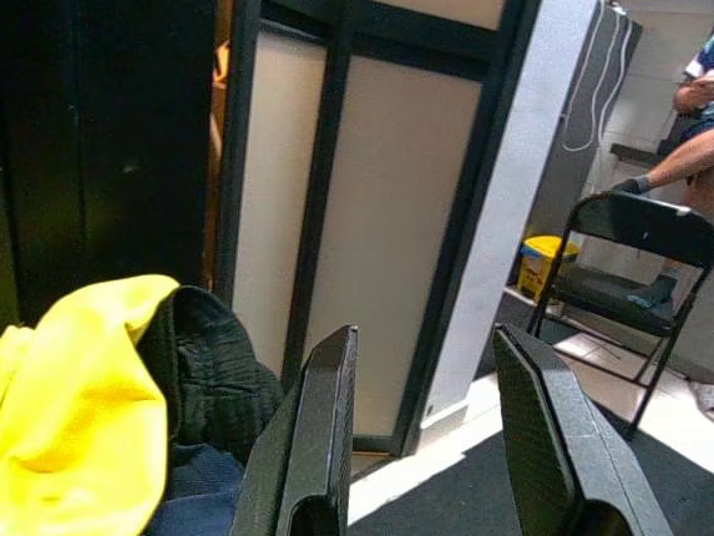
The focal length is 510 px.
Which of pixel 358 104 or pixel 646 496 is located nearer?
pixel 646 496

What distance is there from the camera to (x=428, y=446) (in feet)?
4.092

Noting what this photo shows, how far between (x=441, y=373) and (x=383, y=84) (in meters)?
0.672

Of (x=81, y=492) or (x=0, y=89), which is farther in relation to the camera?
(x=0, y=89)

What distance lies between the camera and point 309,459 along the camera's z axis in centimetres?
7.1

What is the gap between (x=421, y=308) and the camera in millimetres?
1095

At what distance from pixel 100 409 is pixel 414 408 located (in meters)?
1.000

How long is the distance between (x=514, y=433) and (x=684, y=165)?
5.131 ft

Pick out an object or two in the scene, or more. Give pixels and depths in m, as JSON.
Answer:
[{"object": "panelled partition", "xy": [347, 192], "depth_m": 0.940}]

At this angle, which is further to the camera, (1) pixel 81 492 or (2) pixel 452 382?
(2) pixel 452 382

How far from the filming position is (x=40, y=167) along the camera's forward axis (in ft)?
1.053

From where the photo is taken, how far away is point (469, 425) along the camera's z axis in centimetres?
133.1

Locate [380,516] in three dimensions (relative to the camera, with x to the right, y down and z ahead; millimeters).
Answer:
(50, 519, 1038)

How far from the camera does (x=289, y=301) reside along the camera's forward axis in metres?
0.998

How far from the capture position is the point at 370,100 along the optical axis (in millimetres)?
882

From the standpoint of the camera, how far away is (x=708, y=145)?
1322 millimetres

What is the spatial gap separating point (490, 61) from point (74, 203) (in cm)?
77.8

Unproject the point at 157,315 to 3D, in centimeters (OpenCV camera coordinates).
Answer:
(-10.8, 2.6, 27.7)
